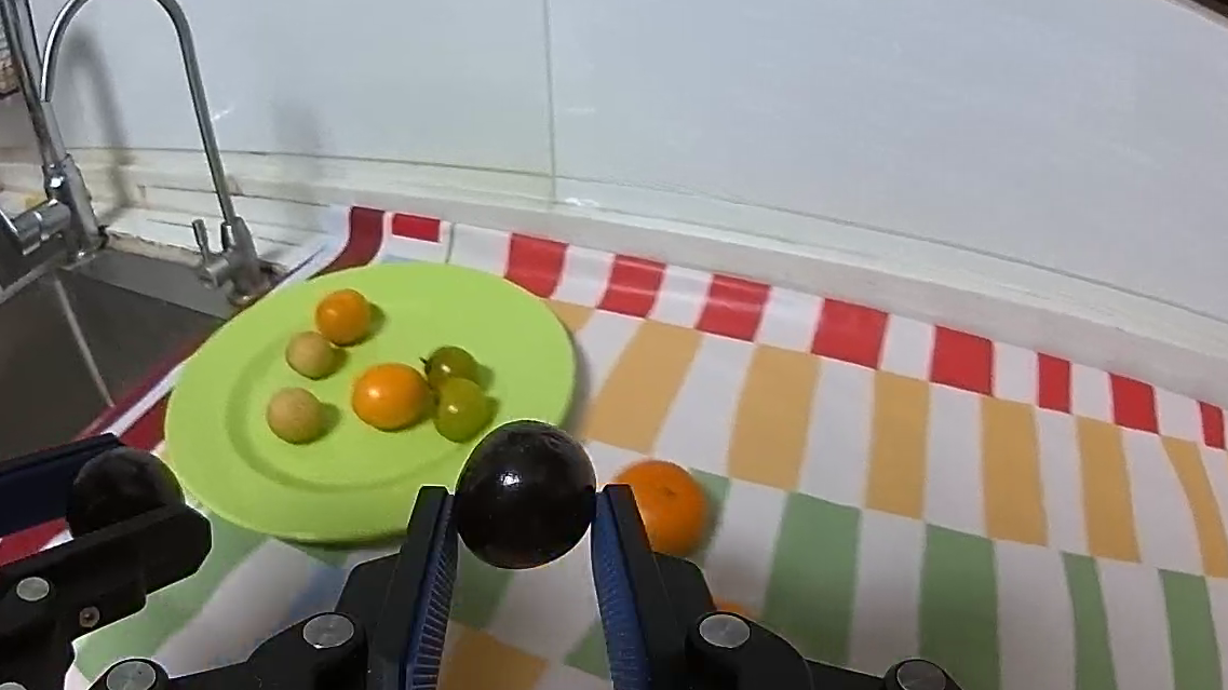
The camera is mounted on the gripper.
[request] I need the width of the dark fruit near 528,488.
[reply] 1.0 inches
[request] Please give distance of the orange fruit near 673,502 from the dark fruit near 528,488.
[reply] 6.0 inches
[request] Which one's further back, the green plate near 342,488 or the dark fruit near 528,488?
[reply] the green plate
